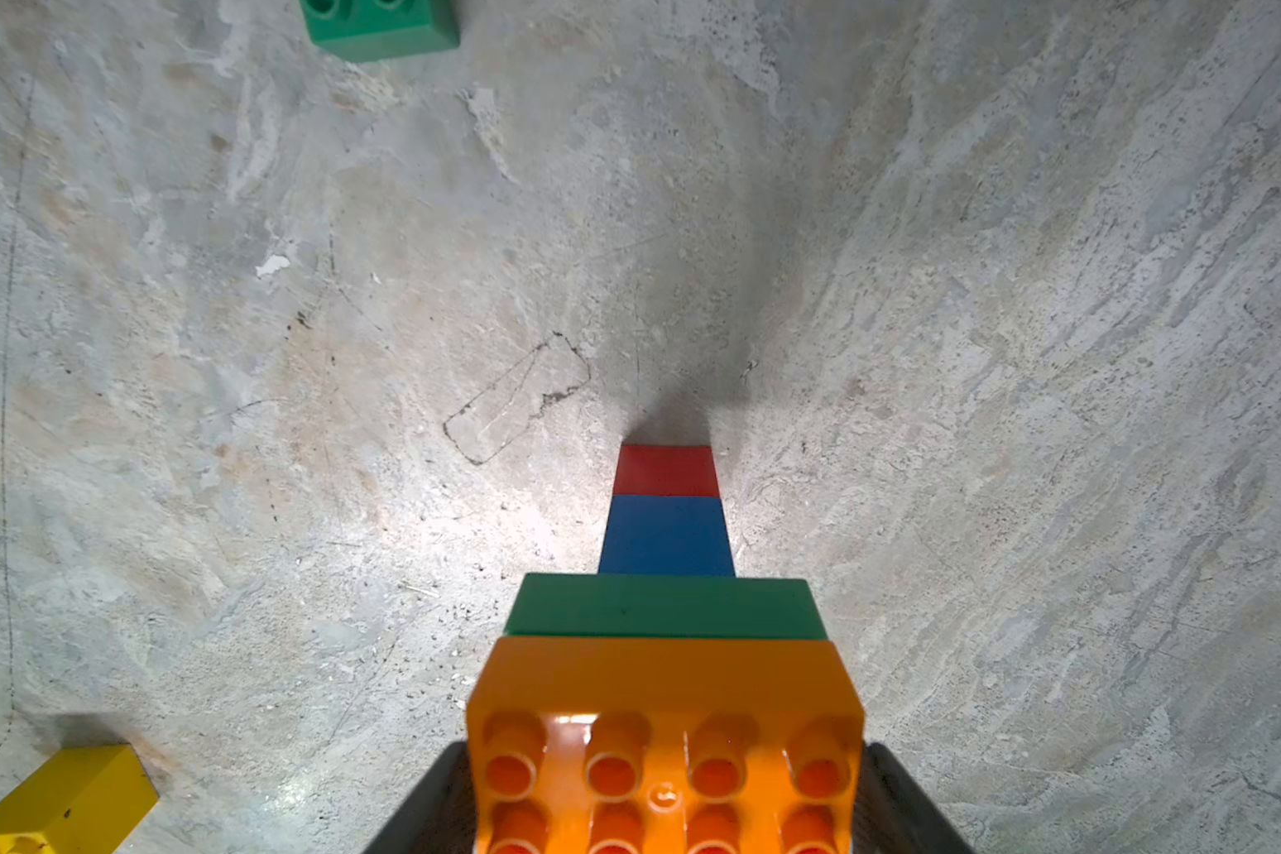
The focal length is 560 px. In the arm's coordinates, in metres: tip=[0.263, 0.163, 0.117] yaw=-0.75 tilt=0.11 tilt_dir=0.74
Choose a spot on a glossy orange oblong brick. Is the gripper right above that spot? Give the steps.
Glossy orange oblong brick: at (687, 746)
Where the gripper would land: (664, 778)
Offset right in the image ≈ 0.003 m
Offset up in the image ≈ 0.010 m
Image right, in the arm's axes = (cos(yaw), sin(yaw)) = (cos(-0.75), sin(-0.75)) = (0.732, -0.682)
Image up, in the arm's axes = (-sin(yaw), cos(yaw)) = (0.682, 0.732)
Move = offset right × image right + offset up × image up = 0.003 × (0.732, -0.682) + 0.010 × (0.682, 0.732) = (0.009, 0.005) m
Target = tip + move = (0.263, 0.163) + (0.009, 0.005) = (0.272, 0.168) m
Length of the move = √(0.009² + 0.005²) = 0.010 m
Lined up (within 0.02 m)? 0.010 < 0.02, so yes
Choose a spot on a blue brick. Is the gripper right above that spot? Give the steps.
Blue brick: at (665, 536)
Where the gripper would land: (664, 778)
Offset right in the image ≈ 0.001 m
Offset up in the image ≈ 0.009 m
Image right, in the arm's axes = (cos(yaw), sin(yaw)) = (cos(-0.75), sin(-0.75)) = (0.732, -0.682)
Image up, in the arm's axes = (-sin(yaw), cos(yaw)) = (0.682, 0.732)
Move = offset right × image right + offset up × image up = 0.001 × (0.732, -0.682) + 0.009 × (0.682, 0.732) = (0.007, 0.006) m
Target = tip + move = (0.263, 0.163) + (0.007, 0.006) = (0.270, 0.169) m
Length of the move = √(0.007² + 0.006²) = 0.009 m
Lined up (within 0.02 m)? 0.009 < 0.02, so yes
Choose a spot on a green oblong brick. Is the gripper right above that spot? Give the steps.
Green oblong brick: at (588, 605)
Where the gripper would land: (664, 778)
Offset right in the image ≈ -0.015 m
Offset up in the image ≈ 0.018 m
Image right, in the arm's axes = (cos(yaw), sin(yaw)) = (cos(-0.75), sin(-0.75)) = (0.732, -0.682)
Image up, in the arm's axes = (-sin(yaw), cos(yaw)) = (0.682, 0.732)
Move = offset right × image right + offset up × image up = -0.015 × (0.732, -0.682) + 0.018 × (0.682, 0.732) = (0.001, 0.023) m
Target = tip + move = (0.263, 0.163) + (0.001, 0.023) = (0.264, 0.186) m
Length of the move = √(0.001² + 0.023²) = 0.023 m
Lined up (within 0.02 m)? 0.023 ≥ 0.02, so no
